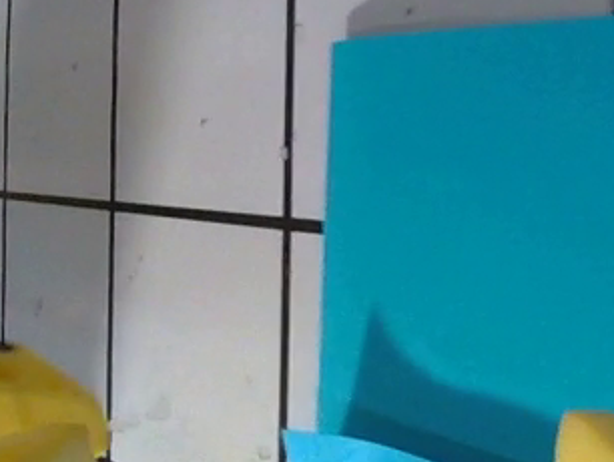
> Is pixel (374, 290) farther from the camera than pixel (576, 278), or is it the other way around? Answer in JSON.
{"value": "pixel (374, 290)"}
> Is pixel (592, 258) farther from the camera than pixel (458, 444), or is it the other way around? Answer in JSON.
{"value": "pixel (458, 444)"}
> Is pixel (101, 115) farther from the camera than pixel (384, 221), or is it the other way around? Answer in JSON.
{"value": "pixel (101, 115)"}
> How far does the camera sit from pixel (342, 358), in cm? Answer in JSON.
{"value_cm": 22}
> How much is the distance from pixel (458, 444) to pixel (342, 358), in cm? Answer in JSON.
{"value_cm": 4}
